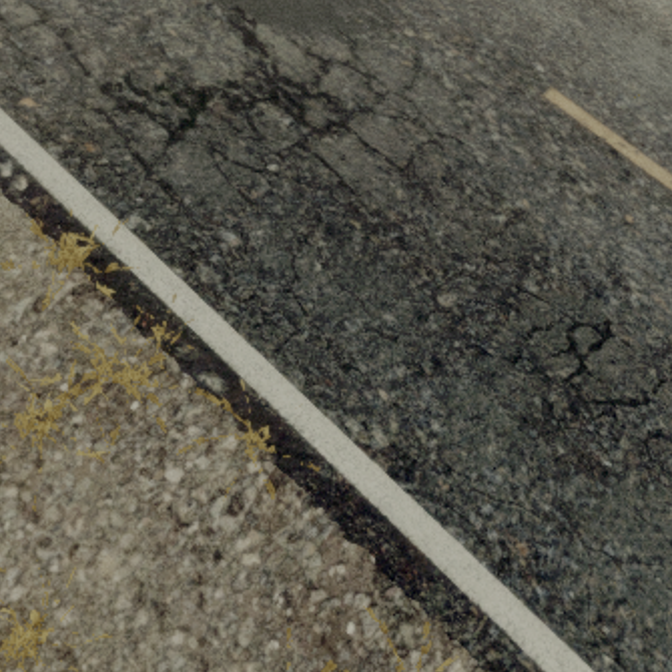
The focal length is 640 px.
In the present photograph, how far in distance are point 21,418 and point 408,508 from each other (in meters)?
1.94

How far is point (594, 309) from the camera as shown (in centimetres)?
435

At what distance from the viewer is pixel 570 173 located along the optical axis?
16.1ft

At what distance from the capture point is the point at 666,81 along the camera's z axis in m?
6.05

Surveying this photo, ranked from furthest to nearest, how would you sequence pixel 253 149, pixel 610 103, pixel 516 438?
1. pixel 610 103
2. pixel 253 149
3. pixel 516 438

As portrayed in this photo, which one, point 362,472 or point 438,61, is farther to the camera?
point 438,61

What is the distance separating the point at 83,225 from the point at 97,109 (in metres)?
0.89

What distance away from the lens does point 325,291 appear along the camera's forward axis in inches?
149

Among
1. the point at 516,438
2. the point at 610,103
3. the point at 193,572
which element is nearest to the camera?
the point at 193,572

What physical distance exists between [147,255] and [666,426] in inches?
127

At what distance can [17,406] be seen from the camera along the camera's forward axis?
10.2 ft

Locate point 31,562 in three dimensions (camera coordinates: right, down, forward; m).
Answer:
(-1.36, 1.00, 2.85)

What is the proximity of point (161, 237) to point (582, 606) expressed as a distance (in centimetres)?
293

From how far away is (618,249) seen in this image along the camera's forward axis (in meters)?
4.68

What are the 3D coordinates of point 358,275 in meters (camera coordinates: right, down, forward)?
(0.12, -0.38, 3.90)

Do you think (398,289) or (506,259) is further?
(506,259)

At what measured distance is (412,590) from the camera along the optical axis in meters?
3.31

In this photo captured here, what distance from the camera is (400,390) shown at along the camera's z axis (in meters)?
3.66

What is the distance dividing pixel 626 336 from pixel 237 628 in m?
2.96

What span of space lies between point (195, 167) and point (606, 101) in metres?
3.72

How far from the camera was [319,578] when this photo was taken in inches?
127

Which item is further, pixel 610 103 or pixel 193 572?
pixel 610 103

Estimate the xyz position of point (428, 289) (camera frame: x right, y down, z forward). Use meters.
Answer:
(0.55, -0.30, 4.01)
